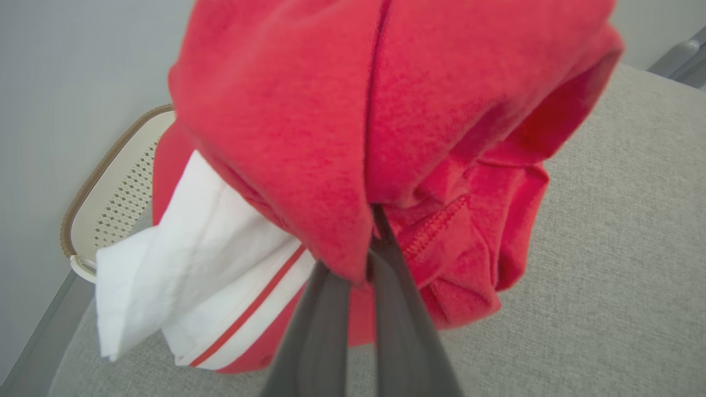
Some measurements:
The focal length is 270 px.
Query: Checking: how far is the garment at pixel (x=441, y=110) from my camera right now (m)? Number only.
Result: 0.064
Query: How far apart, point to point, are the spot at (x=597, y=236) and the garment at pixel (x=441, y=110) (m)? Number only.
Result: 0.187
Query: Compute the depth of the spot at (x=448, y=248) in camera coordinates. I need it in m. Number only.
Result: 0.104
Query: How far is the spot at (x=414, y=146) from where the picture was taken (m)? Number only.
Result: 0.067
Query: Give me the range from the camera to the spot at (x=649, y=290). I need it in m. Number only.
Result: 0.160
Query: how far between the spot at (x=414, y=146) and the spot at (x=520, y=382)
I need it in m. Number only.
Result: 0.162
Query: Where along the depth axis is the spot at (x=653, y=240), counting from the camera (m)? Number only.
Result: 0.172
